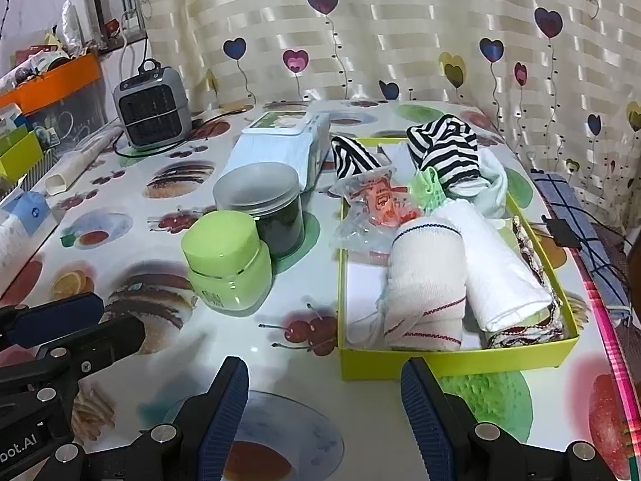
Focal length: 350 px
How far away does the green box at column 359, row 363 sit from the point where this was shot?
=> Its depth is about 19 cm.
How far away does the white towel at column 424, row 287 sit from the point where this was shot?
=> Its depth is about 18 cm.
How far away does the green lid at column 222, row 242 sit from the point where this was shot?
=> Its depth is about 21 cm.
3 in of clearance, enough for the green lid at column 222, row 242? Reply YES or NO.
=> YES.
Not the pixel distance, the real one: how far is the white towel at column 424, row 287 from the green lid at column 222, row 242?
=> 12 cm or so.
